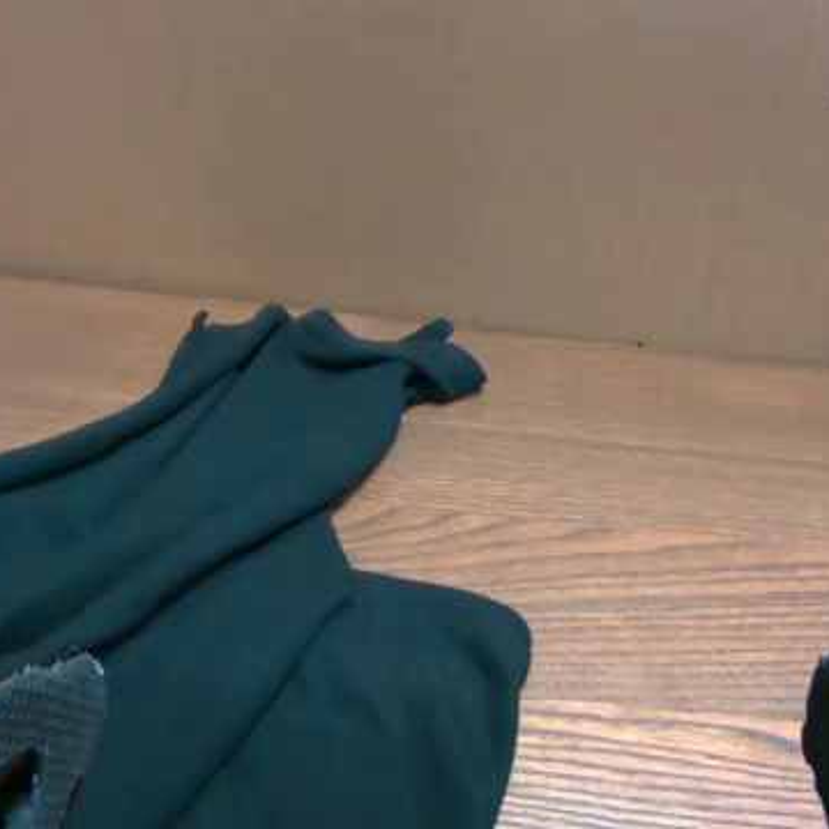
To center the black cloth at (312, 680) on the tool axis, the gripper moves 55 mm to the left and 148 mm down.
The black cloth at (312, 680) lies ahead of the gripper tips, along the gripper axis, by 144 mm.
